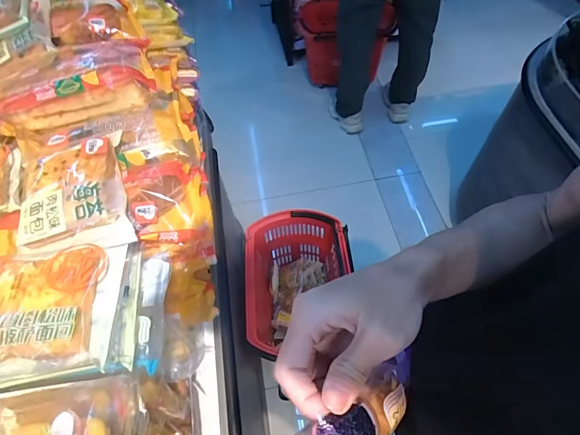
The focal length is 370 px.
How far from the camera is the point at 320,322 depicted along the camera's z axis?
0.241 m

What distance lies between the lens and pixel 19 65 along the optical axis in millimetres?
480

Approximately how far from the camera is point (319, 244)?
4.422 ft

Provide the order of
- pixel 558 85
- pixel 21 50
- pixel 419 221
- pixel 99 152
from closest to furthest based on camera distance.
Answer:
1. pixel 99 152
2. pixel 21 50
3. pixel 558 85
4. pixel 419 221

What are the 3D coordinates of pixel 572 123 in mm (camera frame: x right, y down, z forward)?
(693, -230, 911)

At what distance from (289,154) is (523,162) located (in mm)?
1004

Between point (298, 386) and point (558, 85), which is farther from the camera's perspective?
point (558, 85)

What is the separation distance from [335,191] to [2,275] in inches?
59.14

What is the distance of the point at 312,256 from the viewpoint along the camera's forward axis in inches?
54.44

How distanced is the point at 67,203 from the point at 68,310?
121 mm

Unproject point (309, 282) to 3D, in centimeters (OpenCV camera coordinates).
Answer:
(6.8, 22.3, 128.3)

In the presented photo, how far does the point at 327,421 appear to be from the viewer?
222mm

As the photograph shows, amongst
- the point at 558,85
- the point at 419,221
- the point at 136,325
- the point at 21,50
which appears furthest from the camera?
the point at 419,221

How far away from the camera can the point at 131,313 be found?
13.39 inches

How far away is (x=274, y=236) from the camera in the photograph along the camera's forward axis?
135.2 centimetres

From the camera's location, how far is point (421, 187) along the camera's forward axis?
1.723 metres

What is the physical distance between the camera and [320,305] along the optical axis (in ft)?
0.798

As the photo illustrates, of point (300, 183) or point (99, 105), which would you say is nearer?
point (99, 105)

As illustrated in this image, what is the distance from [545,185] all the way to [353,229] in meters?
0.788

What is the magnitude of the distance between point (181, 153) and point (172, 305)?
201 millimetres

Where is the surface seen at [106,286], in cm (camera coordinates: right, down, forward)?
(-15.6, 5.9, 32.0)

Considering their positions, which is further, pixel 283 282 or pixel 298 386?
pixel 283 282

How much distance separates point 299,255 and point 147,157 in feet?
3.395
